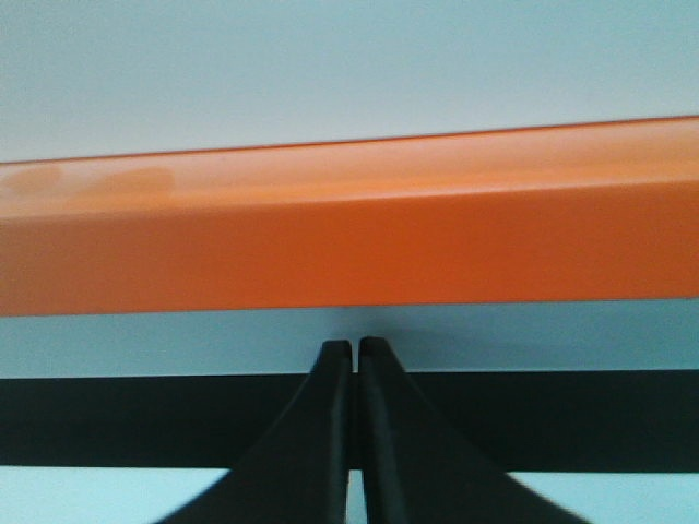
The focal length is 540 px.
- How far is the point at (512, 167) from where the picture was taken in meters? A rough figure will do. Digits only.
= 0.09
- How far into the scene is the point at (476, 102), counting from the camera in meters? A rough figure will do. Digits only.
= 0.10
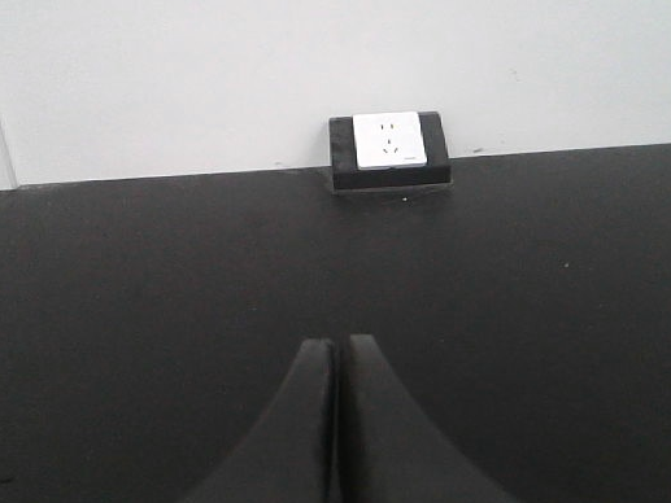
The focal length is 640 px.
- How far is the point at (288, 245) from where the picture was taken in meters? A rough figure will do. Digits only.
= 0.68
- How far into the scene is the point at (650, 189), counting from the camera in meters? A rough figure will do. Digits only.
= 0.76
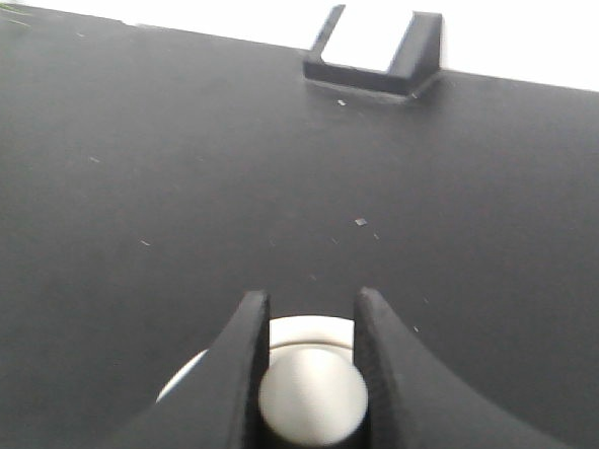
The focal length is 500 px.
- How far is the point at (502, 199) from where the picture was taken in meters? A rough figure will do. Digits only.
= 0.41
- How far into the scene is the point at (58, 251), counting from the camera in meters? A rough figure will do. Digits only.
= 0.42
